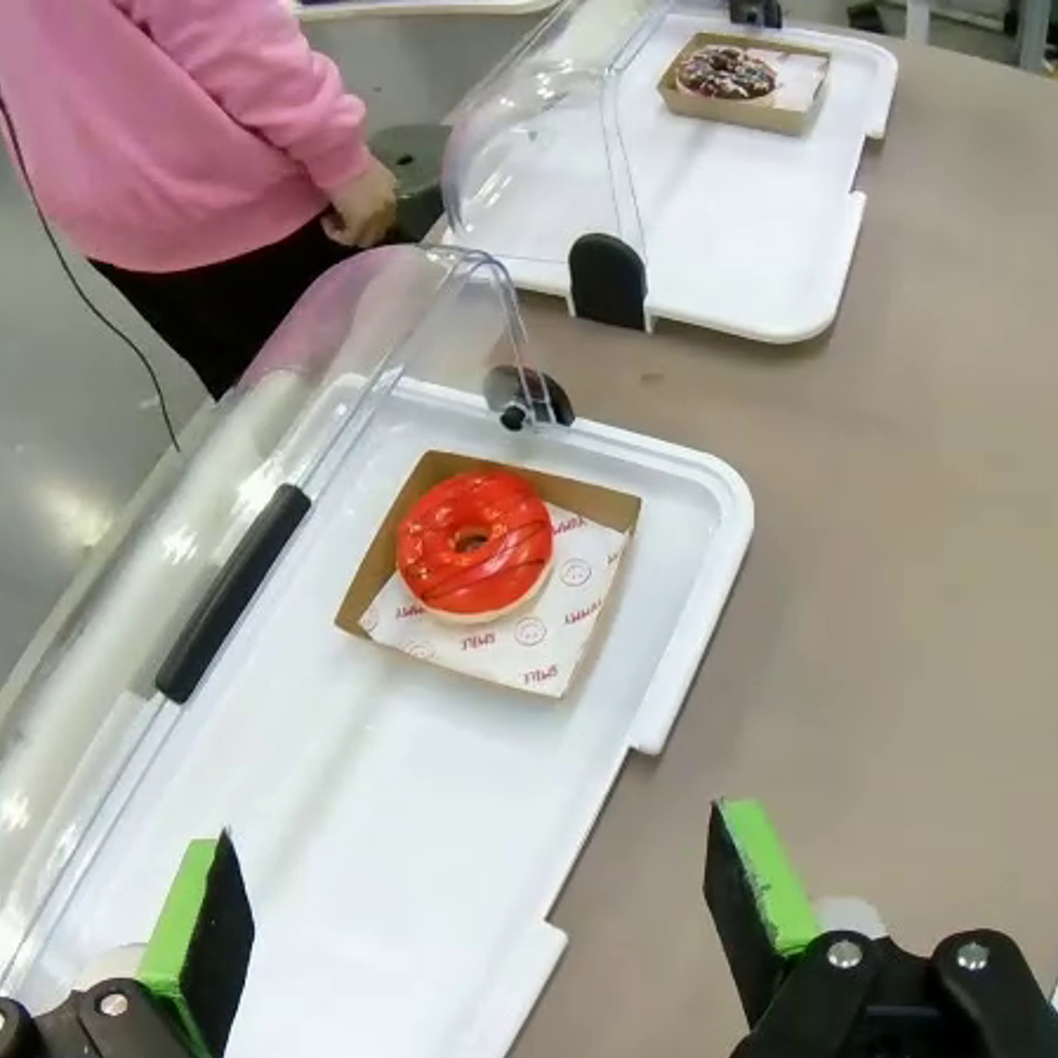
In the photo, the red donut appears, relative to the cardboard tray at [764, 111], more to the left.
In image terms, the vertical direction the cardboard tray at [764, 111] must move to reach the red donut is down.
